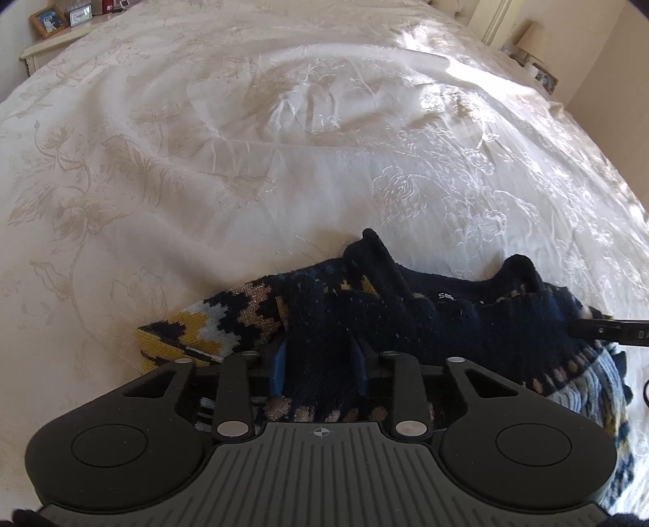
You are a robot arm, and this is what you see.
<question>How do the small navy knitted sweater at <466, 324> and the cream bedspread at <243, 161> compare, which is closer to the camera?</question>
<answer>The small navy knitted sweater</answer>
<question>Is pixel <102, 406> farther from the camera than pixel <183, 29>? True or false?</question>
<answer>False</answer>
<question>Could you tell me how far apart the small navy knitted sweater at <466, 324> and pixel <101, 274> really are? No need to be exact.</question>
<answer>22cm</answer>
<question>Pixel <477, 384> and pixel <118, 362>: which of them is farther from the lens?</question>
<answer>Pixel <118, 362></answer>
